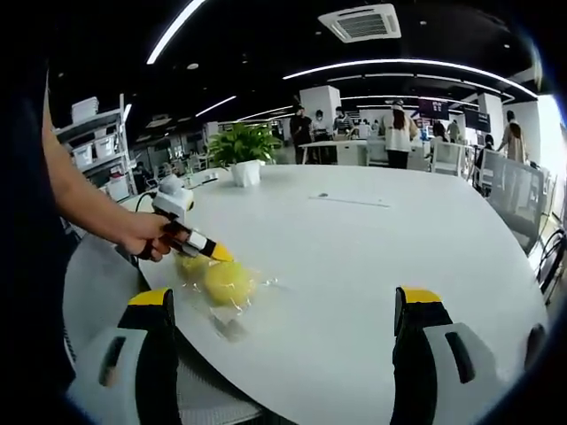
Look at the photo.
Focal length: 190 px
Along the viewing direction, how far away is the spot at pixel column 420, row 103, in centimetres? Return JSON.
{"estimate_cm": 208.1}
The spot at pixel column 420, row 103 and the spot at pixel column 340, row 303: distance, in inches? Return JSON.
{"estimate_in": 133.2}
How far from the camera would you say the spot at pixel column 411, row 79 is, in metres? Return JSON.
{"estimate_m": 3.487}
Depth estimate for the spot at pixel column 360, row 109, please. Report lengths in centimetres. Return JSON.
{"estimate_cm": 569.0}
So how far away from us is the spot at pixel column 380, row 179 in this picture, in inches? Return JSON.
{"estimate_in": 30.9}
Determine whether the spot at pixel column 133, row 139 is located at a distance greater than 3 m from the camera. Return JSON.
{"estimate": true}
